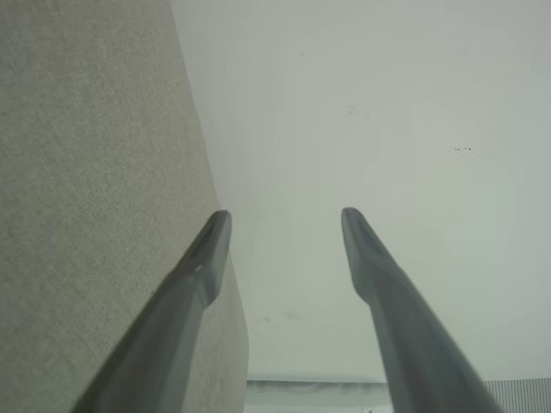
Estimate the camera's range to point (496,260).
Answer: It's roughly 77.6 cm from the lens.
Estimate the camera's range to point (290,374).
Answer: It's roughly 119.9 cm from the lens.
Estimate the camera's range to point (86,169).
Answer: It's roughly 18.3 cm from the lens.
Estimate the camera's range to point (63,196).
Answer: It's roughly 16.7 cm from the lens.
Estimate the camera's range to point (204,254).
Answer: It's roughly 8.7 cm from the lens.
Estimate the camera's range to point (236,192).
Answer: It's roughly 68.6 cm from the lens.
